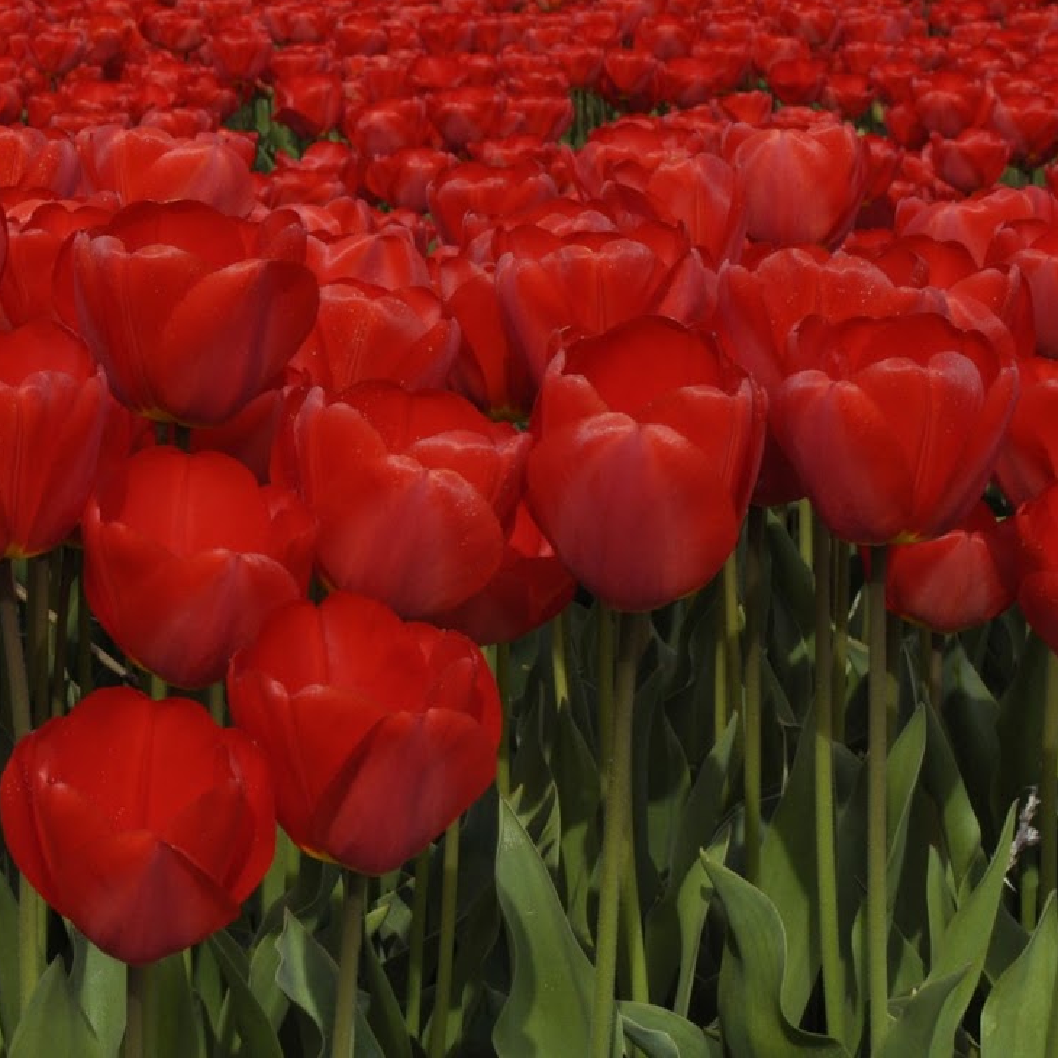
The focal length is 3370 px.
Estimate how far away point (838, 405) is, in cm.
81.4
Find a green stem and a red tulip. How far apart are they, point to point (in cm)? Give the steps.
Green stem: pixel (822, 776), depth ~ 81.6 cm
Red tulip: pixel (645, 461), depth ~ 81.2 cm
Difference across the image ~ 8.8 cm
Depth difference = 81.6 - 81.2 = 0.4 cm
Distance = sqrt(difference across the image**2 + depth difference**2) = sqrt(8.8**2 + 0.4**2) = 8.8 cm
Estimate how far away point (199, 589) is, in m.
0.812
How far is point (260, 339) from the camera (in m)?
0.815
